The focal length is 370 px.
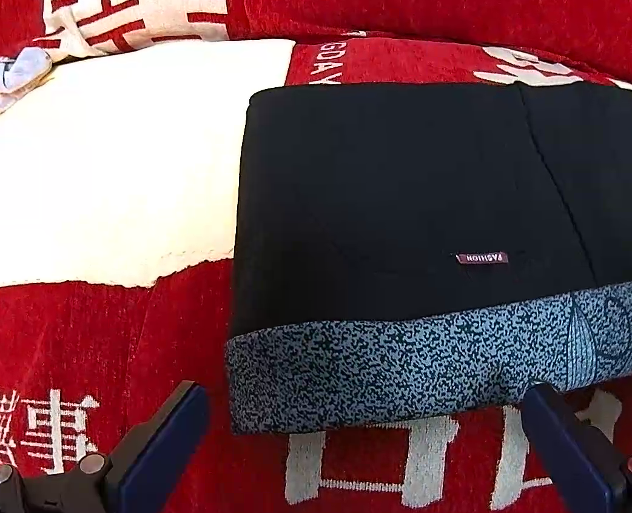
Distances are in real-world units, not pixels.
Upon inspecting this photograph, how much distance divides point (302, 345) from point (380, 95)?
0.507 ft

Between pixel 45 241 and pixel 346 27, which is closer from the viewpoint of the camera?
pixel 45 241

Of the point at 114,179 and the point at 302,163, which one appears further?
the point at 114,179

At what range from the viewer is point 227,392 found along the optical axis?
0.635ft

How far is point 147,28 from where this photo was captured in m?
0.420

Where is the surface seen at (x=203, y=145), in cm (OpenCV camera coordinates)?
(-9.6, -9.3, 29.6)

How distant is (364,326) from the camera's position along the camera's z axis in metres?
0.127

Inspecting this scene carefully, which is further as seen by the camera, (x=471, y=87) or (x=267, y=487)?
(x=471, y=87)

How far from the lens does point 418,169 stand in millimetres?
173

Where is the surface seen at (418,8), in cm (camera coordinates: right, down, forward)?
(11.4, -30.6, 37.1)

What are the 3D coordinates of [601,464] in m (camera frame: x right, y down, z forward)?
(0.061, 0.046, 0.054)

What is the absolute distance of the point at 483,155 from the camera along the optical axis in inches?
6.80

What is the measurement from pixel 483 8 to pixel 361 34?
0.159 m

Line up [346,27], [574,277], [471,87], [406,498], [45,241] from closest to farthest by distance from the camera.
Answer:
[574,277] → [406,498] → [471,87] → [45,241] → [346,27]

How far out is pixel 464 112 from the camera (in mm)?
190

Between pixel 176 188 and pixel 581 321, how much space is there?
0.894 feet

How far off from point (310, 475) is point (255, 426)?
0.221 feet

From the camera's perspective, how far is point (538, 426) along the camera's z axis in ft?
0.280

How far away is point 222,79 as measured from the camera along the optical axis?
36.2 centimetres

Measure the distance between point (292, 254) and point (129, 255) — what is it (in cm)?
15.4

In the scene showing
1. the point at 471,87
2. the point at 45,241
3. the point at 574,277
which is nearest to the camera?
the point at 574,277

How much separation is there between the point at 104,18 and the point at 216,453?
55.4cm

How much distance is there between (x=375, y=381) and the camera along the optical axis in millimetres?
121
